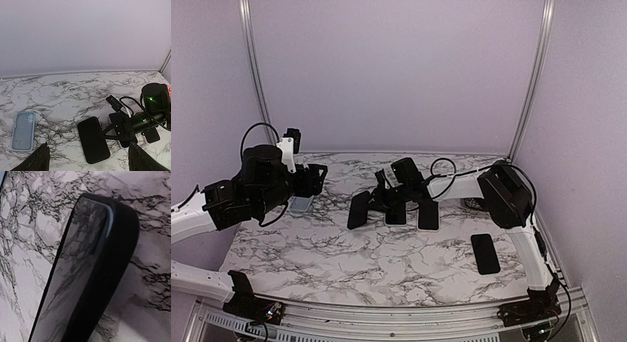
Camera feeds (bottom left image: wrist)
Can you tell me whether pixel x=73, y=198 or pixel x=78, y=303 is closer to the camera?
A: pixel x=73, y=198
B: pixel x=78, y=303
Answer:
B
Guess how far pixel x=156, y=186 is from the lens.
A: 0.070 m
B: 0.103 m
Answer:
B
Could you work out the distance between pixel x=15, y=177 and pixel x=91, y=186?
A: 0.592 m
B: 1.300 m
C: 0.123 m
D: 0.270 m
Answer:
C
What depth would a depth sensor at the camera report for pixel x=15, y=177?
A: 0.059 m
B: 0.412 m
C: 0.113 m
D: 0.216 m
Answer:
D
Quick one: pixel x=91, y=186 nearer the lens than pixel x=134, y=280?
A: No
B: Yes
Answer:
A
Along the viewing direction, how far away is pixel x=155, y=329?
A: 0.101 m
B: 0.022 m
C: 0.047 m
D: 0.010 m
Answer:
A
Measure pixel x=73, y=198 to pixel x=134, y=280, straight line.
A: 0.076 m
B: 0.121 m
Answer:
A
Could you tell me how far apart pixel x=78, y=303 and pixel x=155, y=329 really are?
A: 0.052 m
B: 0.093 m
Answer:
A
